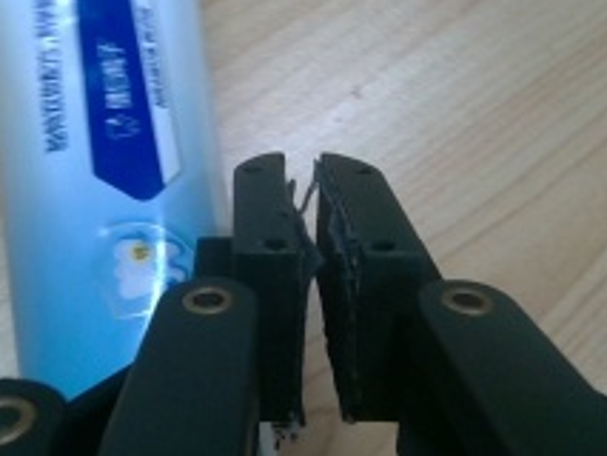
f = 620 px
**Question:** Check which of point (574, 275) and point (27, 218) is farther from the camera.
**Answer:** point (574, 275)

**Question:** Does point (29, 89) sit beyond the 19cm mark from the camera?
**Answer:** Nope

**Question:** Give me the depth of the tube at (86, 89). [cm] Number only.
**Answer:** 10.7

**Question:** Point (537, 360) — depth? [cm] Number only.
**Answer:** 6.6

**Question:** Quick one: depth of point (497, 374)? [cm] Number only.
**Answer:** 6.4

